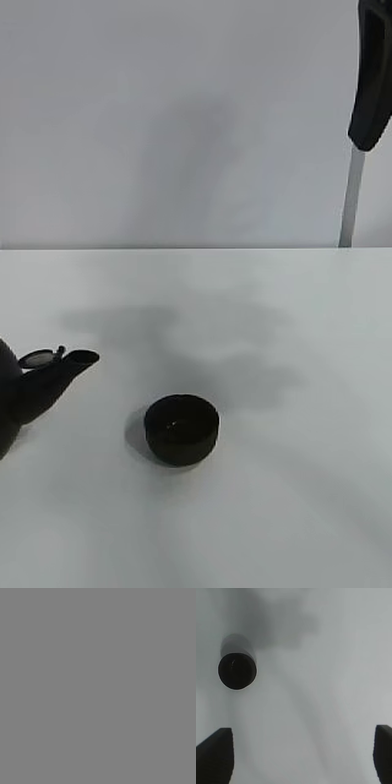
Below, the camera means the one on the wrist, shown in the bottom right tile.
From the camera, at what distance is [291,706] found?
36.2 centimetres

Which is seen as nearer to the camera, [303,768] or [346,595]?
[346,595]

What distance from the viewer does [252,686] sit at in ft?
1.196

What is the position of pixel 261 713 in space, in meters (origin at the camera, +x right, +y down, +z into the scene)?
(-0.050, 0.042, 0.373)

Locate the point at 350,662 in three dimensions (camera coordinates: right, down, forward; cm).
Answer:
(7.8, -3.2, 33.3)

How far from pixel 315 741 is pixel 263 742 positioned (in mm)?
81

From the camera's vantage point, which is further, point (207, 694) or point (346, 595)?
point (207, 694)

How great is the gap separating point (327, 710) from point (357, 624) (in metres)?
0.127

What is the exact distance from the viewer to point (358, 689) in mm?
340

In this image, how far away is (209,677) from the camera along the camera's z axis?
1.221 feet

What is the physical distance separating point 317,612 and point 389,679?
13.4 cm

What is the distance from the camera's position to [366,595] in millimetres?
311

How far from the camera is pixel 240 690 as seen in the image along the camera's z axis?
36.9cm

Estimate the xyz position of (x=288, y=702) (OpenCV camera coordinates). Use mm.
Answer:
(-8, 25, 361)

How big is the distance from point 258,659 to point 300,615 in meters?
0.088

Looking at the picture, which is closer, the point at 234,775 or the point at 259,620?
the point at 259,620

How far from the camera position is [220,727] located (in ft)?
1.277

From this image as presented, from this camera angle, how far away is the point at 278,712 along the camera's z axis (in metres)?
0.368

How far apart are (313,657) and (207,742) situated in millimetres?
255

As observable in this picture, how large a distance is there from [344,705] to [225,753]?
26.0 centimetres

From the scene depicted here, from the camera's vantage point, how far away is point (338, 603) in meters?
0.318
